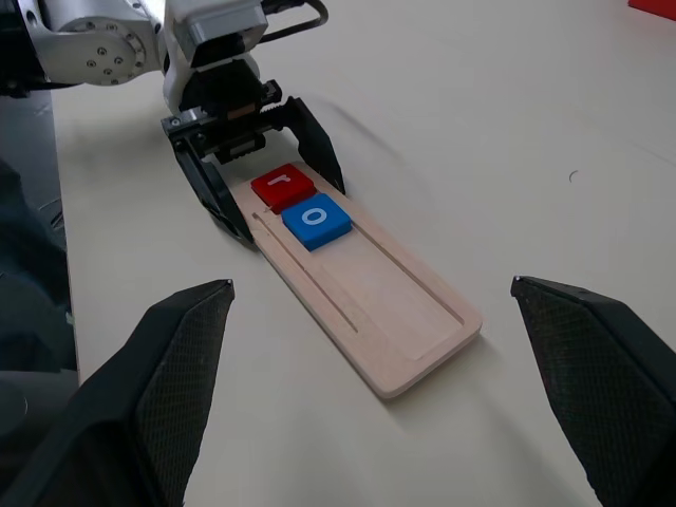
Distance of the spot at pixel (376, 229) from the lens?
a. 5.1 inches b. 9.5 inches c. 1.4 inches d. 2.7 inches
b
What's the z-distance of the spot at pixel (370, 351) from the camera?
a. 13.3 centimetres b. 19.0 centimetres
b
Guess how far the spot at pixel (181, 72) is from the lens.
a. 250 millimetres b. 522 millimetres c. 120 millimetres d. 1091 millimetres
a
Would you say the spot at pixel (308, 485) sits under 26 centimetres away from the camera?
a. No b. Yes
b
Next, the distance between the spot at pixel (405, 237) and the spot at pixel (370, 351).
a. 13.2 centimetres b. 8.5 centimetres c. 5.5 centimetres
b
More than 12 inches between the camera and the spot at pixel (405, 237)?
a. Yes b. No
b
